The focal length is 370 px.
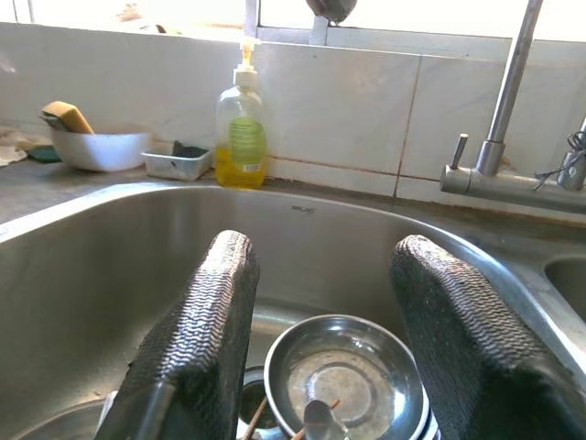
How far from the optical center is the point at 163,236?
0.49 meters

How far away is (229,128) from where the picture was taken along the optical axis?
0.49 metres

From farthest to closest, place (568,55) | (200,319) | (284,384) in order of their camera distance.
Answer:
(568,55) > (284,384) > (200,319)

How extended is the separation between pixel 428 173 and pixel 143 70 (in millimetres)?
456

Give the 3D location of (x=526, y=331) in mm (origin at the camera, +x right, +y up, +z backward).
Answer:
(38, -19, -61)

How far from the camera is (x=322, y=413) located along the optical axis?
13.09 inches

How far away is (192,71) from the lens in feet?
1.81

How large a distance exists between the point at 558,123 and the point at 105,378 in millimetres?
628

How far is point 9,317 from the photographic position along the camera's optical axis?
12.79 inches

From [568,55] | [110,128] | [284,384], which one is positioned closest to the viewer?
[284,384]

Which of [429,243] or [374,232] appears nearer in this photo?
[429,243]

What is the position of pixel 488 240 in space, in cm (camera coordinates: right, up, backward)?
(22.4, -2.9, -42.6)

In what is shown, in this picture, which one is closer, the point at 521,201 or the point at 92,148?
the point at 521,201

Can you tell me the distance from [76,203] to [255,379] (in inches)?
11.83

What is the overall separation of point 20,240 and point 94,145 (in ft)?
0.66

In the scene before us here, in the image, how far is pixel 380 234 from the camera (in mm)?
486

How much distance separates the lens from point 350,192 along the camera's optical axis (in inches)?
21.46

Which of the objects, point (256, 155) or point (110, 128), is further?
point (110, 128)

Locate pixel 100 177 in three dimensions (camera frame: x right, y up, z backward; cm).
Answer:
(-26.4, 5.2, -50.4)

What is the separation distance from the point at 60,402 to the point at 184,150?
354 mm

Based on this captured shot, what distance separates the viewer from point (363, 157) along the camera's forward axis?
534mm

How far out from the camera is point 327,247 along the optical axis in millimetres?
516

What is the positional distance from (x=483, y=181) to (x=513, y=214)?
0.484ft
